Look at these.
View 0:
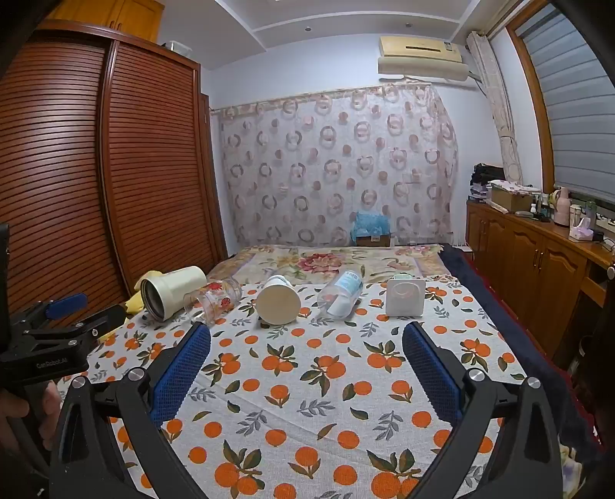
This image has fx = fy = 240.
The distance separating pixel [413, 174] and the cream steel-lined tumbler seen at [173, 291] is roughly 2113mm.
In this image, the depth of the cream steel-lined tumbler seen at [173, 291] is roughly 394mm.
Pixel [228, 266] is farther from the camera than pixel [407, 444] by 1145mm.
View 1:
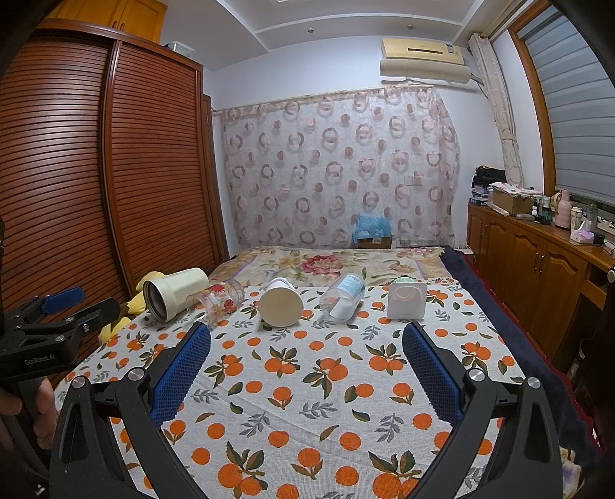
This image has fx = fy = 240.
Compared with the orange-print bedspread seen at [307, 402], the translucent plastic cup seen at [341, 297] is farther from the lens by 131mm.
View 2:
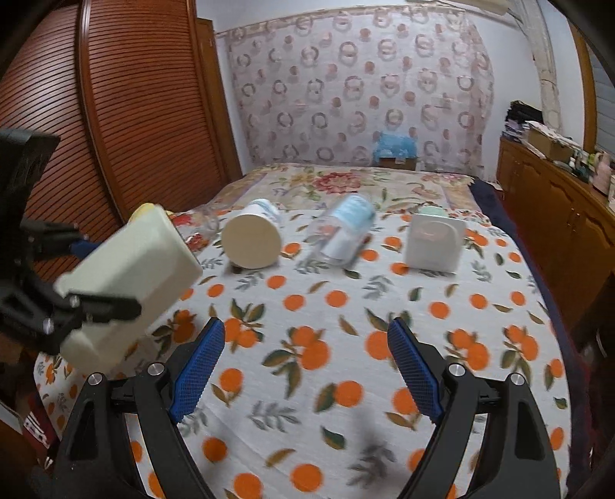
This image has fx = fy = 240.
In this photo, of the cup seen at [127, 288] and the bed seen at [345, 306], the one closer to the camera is the cup.
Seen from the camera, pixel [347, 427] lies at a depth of 129mm.
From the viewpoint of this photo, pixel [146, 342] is 203mm away.
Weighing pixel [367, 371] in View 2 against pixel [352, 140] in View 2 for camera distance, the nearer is pixel [367, 371] in View 2.
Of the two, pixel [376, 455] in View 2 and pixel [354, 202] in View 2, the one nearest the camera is pixel [376, 455] in View 2.
